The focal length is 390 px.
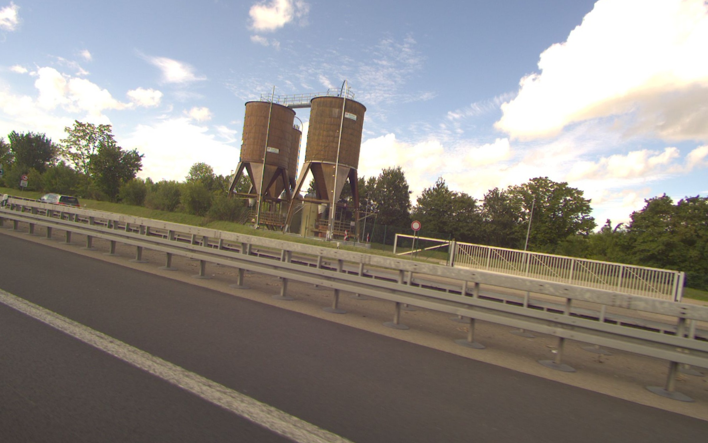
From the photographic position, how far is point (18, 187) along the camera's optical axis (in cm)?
5812

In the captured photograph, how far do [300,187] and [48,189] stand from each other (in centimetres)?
3666

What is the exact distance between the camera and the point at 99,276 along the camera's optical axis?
8029 millimetres

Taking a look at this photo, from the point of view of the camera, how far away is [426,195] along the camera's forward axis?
53.5m

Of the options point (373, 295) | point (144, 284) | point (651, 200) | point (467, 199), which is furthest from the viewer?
point (467, 199)

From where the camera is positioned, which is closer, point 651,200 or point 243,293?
point 243,293

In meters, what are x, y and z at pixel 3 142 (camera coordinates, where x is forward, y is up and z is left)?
(70.30, 13.66, 63.32)

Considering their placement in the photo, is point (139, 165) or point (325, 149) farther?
point (139, 165)

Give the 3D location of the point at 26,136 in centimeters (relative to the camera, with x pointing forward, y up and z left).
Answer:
(5754, 1202, 4829)

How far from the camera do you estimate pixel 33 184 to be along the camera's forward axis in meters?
55.1

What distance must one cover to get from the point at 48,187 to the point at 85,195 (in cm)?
758

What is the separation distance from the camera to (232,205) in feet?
121

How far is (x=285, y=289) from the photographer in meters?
9.94

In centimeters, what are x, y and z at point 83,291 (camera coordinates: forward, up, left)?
(654, -114, 459)

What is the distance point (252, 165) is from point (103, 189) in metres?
17.3

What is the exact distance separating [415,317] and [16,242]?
1190 centimetres

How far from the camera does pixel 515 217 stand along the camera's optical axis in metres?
47.6

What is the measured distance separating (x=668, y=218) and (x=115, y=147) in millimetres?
59264

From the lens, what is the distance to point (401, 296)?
6.80 metres

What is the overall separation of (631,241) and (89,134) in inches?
2558

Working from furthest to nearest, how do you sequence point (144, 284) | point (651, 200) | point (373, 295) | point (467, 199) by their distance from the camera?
point (467, 199) > point (651, 200) > point (144, 284) > point (373, 295)

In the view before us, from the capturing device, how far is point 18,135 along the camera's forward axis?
5819cm

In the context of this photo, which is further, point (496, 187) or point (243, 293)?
point (496, 187)
